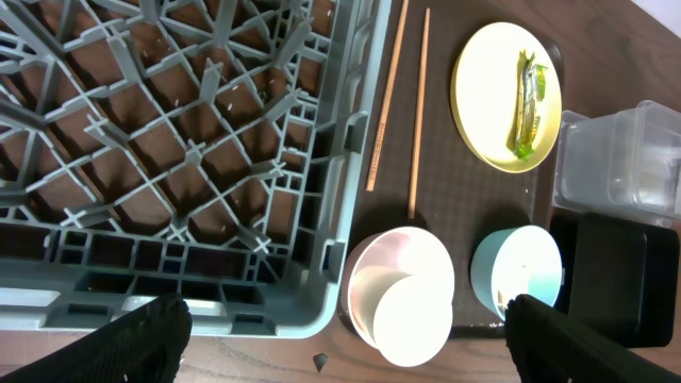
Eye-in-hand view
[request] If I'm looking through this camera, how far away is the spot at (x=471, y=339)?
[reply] About 420 millimeters.
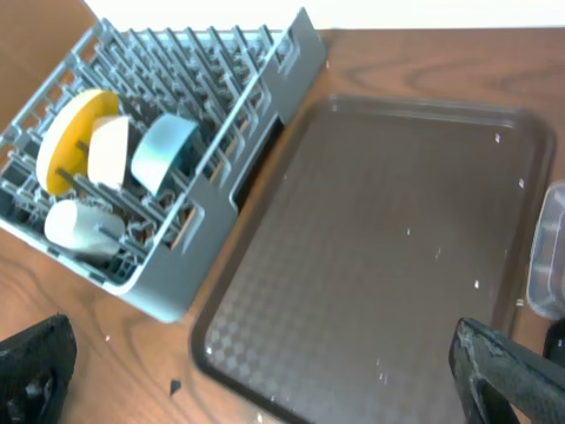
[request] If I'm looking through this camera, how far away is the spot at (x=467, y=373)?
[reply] About 89 millimeters.
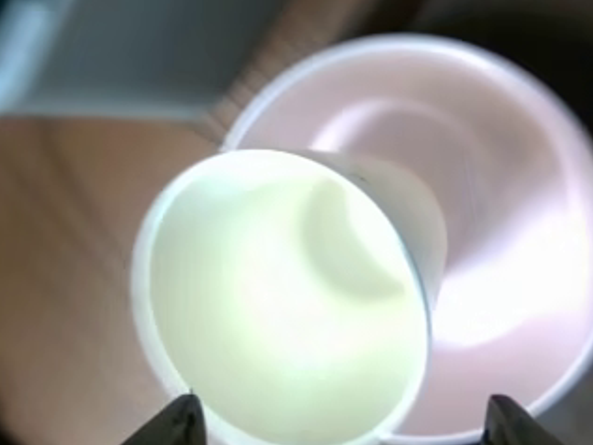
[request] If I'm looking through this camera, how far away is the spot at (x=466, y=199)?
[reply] About 196 millimeters.
